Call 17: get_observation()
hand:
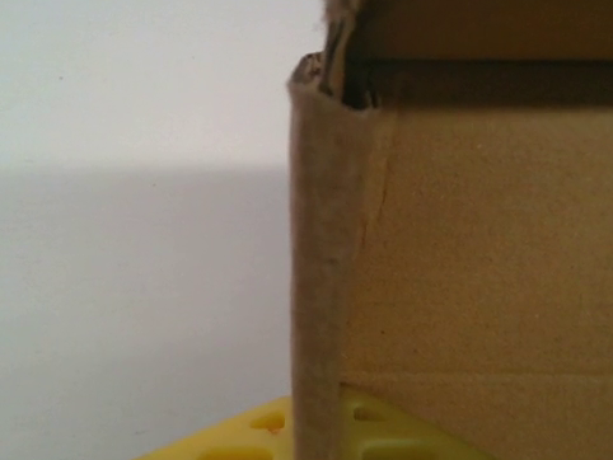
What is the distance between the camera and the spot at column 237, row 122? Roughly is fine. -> 11 in
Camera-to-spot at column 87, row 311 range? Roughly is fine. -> 8 in
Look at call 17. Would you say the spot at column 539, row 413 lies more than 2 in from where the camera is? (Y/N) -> Y
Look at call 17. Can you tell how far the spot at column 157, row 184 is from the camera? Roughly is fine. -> 10 in
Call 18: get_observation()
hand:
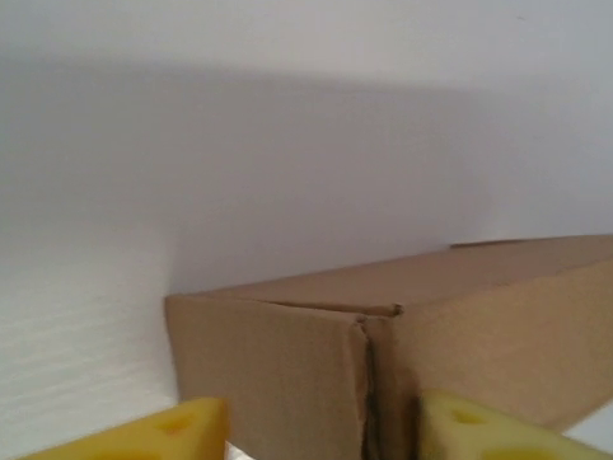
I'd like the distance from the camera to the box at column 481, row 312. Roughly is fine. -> 4 in
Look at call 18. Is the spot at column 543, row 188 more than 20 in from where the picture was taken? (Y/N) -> N
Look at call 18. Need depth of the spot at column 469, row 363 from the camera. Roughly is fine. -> 4 in
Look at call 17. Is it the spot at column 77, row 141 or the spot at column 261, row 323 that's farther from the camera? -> the spot at column 77, row 141
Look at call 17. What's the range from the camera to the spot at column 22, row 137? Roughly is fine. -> 10 in
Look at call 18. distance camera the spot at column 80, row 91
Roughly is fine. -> 6 in
